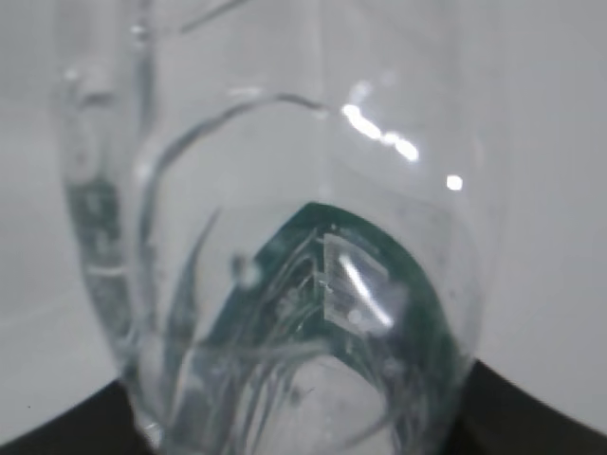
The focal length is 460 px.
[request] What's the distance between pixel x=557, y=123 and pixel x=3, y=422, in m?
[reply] 0.389
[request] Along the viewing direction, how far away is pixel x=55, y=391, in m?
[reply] 0.243
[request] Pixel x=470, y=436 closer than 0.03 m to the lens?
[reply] no
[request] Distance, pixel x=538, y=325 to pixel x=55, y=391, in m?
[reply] 0.325
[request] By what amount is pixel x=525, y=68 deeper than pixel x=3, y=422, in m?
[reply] 0.142
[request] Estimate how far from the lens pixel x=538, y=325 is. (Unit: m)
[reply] 0.354
